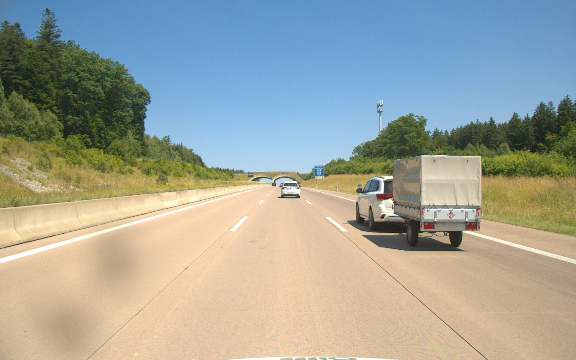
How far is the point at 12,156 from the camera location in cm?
7074

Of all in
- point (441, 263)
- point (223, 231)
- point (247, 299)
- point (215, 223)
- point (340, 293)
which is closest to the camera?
point (247, 299)

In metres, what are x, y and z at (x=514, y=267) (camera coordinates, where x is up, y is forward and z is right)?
(-1.55, 8.75, 4.01)

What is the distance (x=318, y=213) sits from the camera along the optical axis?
73.8ft

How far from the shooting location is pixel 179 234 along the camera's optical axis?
13.6 meters

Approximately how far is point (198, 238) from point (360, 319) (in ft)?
26.5

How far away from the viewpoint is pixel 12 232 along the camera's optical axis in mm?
11128

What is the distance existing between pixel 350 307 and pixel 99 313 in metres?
2.94

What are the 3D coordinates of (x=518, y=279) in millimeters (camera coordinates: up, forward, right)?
(-1535, 7627, 3551)

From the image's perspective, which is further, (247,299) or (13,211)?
(13,211)

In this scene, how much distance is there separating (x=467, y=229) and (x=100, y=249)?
25.2ft

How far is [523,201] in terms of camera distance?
78.8 feet

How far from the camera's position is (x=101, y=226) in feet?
50.6

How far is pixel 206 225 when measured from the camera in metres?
16.2

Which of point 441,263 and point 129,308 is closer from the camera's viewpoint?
point 129,308

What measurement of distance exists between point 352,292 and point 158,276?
10.1 ft

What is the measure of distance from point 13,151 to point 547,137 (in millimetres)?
83490

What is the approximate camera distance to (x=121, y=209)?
1888 cm

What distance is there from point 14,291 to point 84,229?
837 cm

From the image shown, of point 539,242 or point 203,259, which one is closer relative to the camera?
point 203,259

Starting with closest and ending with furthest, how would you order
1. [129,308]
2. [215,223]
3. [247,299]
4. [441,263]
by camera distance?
[129,308]
[247,299]
[441,263]
[215,223]

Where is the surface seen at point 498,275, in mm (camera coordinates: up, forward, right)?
(-1532, 7887, 3347)

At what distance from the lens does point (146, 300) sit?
615 cm
